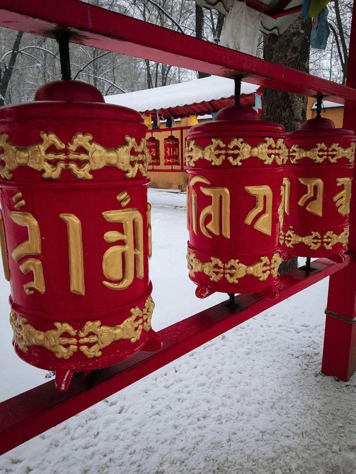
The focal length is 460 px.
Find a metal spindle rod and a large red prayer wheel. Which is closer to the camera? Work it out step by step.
Metal spindle rod: pixel (64, 53), depth ≈ 116.0 cm
Large red prayer wheel: pixel (234, 203), depth ≈ 149.9 cm
Compare the depths: 116.0 < 149.9
Answer: metal spindle rod
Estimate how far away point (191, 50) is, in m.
1.271
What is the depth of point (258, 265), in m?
1.546
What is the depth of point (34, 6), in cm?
100.8
